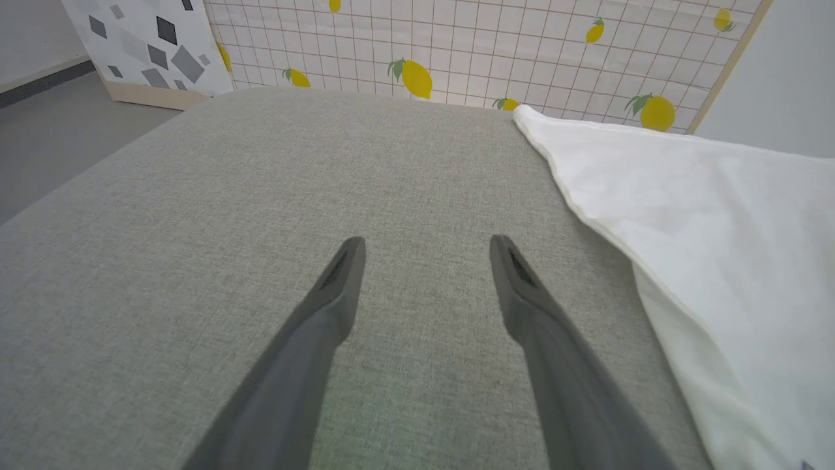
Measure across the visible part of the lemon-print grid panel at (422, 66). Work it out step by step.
True span: about 125.5 cm
Opposite edges: (231, 66), (731, 66)
Span in the image = 731 - 231 = 500 px
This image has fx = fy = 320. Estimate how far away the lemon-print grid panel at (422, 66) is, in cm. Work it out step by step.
Distance = focal length * true span / span in the image = 320 * 125.5 / 500 = 80.3 cm
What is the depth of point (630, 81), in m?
0.715
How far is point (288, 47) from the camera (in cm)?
85.2
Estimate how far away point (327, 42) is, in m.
0.821
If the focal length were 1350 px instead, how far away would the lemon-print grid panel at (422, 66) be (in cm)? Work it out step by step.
Distance = focal length * true span / span in the image = 1350 * 125.5 / 500 = 338.9 cm
